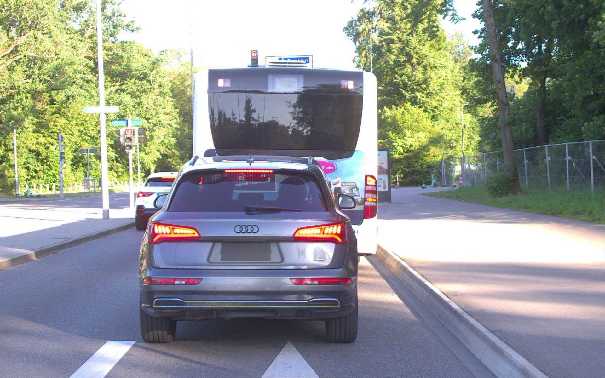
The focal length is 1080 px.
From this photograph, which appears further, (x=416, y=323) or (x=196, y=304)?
(x=416, y=323)

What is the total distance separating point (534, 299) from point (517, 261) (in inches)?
169

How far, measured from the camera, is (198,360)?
870 cm

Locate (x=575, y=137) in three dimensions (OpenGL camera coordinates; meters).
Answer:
(12.10, 2.09, -47.44)

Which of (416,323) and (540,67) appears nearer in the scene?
(416,323)

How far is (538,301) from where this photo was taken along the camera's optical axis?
1082cm

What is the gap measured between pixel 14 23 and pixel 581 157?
4429cm

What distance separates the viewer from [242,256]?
8.55 m

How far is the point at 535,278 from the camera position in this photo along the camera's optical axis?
12921 millimetres

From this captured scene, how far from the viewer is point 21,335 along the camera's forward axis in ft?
32.5

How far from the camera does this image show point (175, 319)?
9097 mm

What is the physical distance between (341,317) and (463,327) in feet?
5.47

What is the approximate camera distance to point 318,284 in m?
8.66

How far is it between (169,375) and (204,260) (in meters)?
1.08

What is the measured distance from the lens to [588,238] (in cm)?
1910

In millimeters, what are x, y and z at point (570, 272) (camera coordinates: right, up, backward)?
(3385, -1083, -13513)

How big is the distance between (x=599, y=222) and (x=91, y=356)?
56.0 feet

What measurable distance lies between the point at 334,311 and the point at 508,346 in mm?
1392

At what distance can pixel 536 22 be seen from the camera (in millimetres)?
46854

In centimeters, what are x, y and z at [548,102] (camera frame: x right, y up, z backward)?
(1241, 408, -5393)

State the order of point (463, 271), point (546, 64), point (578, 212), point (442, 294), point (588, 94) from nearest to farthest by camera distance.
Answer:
point (442, 294) → point (463, 271) → point (578, 212) → point (588, 94) → point (546, 64)

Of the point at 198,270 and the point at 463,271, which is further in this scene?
the point at 463,271

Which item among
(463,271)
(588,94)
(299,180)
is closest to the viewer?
(299,180)
